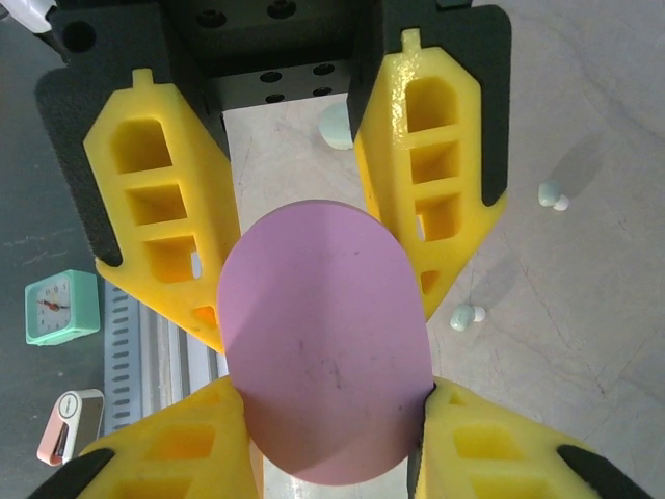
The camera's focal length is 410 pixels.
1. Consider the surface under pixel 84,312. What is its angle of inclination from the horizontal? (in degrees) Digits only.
77
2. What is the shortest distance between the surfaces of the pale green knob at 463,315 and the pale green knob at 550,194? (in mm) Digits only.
95
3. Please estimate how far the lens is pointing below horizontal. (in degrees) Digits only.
70
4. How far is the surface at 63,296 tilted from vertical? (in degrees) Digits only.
83
